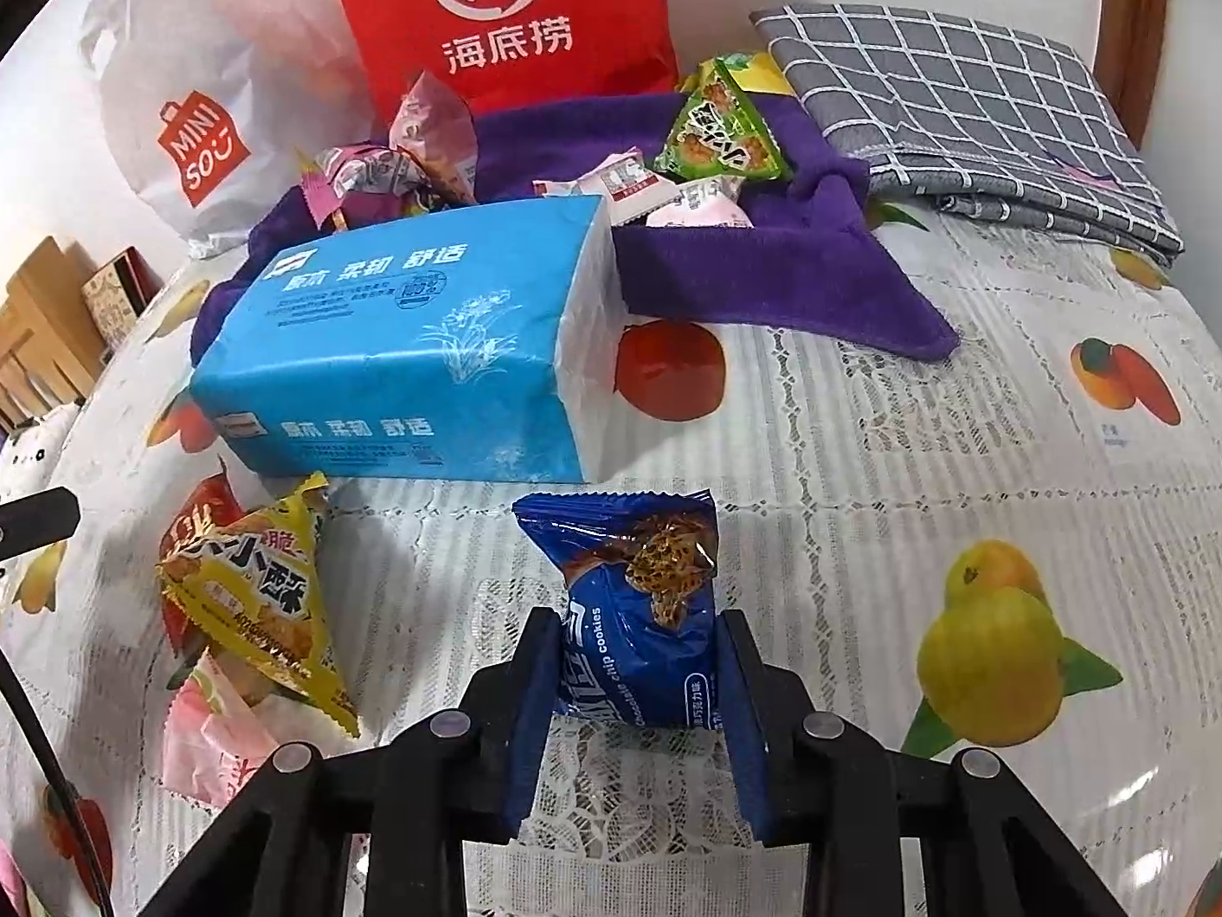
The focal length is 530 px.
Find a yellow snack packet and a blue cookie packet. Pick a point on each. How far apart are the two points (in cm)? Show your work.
Yellow snack packet: pixel (244, 580), depth ≈ 10.9 cm
Blue cookie packet: pixel (638, 557), depth ≈ 12.0 cm
Difference in the image plane ≈ 10.3 cm
Depth difference = 12.0 - 10.9 = 1.1 cm
Straight-line distance = √(difference in the image plane² + depth difference²) = √(10.3² + 1.1²) = 10.4 cm
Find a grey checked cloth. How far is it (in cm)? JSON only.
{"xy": [994, 123], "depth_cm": 25.5}
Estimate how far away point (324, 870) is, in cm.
5.0
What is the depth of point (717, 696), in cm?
10.8
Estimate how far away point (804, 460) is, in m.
0.166
